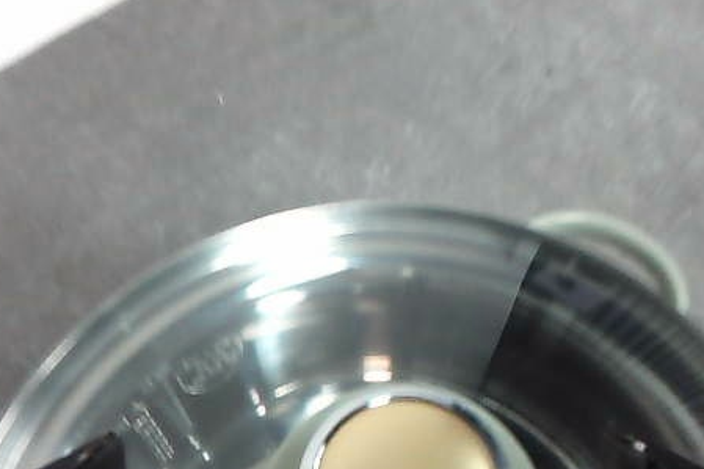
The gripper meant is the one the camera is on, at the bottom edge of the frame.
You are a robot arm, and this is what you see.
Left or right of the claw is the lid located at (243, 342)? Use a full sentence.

Relative to my fingers, the lid located at (243, 342) is on my left.

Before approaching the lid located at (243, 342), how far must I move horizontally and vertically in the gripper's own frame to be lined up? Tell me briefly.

Shift 0.042 meters left and 0.026 meters down.

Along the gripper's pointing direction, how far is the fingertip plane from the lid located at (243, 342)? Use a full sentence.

The axial distance from the jaws to the lid located at (243, 342) is 0.112 meters.

